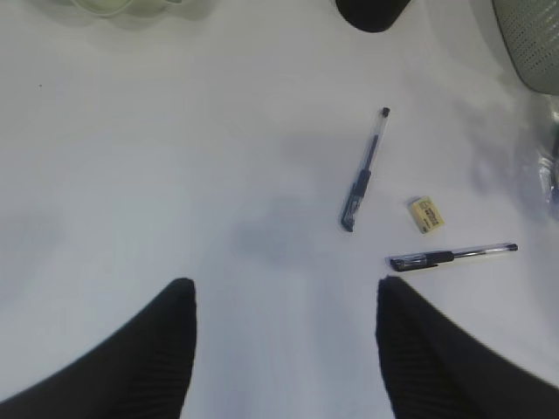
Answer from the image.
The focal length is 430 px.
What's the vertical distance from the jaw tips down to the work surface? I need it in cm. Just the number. 24.6
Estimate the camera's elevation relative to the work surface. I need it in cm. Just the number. 36.5
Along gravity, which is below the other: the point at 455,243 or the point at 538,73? point at 455,243
